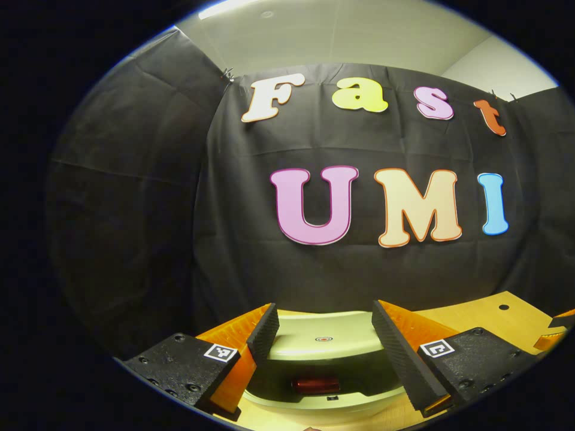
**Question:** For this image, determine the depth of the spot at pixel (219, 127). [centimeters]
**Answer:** 75.3cm

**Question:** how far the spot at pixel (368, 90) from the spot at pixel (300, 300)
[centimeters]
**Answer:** 102.9cm

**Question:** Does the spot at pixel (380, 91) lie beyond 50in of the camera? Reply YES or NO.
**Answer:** NO

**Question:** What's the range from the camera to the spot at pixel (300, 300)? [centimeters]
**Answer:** 70.9cm

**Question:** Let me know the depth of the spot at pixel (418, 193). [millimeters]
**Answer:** 536mm

